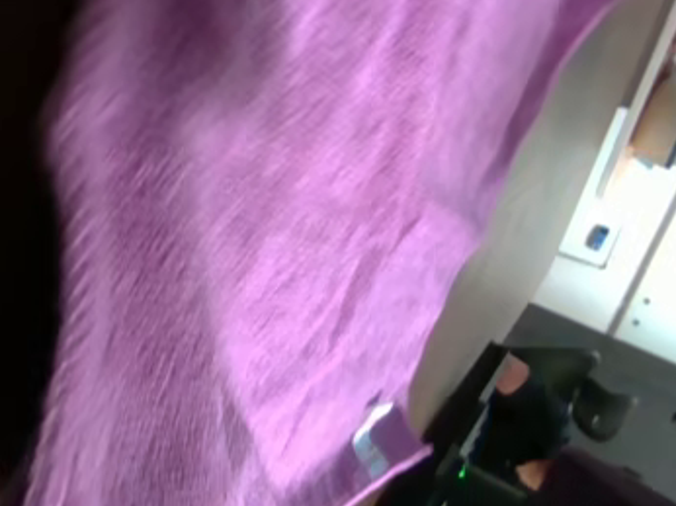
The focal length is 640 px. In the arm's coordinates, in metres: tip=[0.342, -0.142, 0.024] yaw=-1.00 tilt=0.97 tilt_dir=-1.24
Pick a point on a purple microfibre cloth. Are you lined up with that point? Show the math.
Purple microfibre cloth: at (331, 36)
Where the gripper would land if lowered straight down: (100, 381)
Gap right in the image ≈ 0.075 m
Gap up in the image ≈ 0.039 m
Image right, in the arm's axes = (cos(yaw), sin(yaw)) = (cos(-1.00), sin(-1.00)) = (0.540, -0.841)
Image up, in the arm's axes = (-sin(yaw), cos(yaw)) = (0.841, 0.540)
Move = gap right * image right + gap up * image up = 0.075 * (0.540, -0.841) + 0.039 * (0.841, 0.540) = (0.073, -0.042) m
New position = tip + move = (0.342, -0.142) + (0.073, -0.042) = (0.415, -0.184) m
Distance to move = sqrt(0.073^2 + (-0.042)^2) = 0.084 m
Lined up (within 0.02 m)? 0.084 >= 0.02, so no
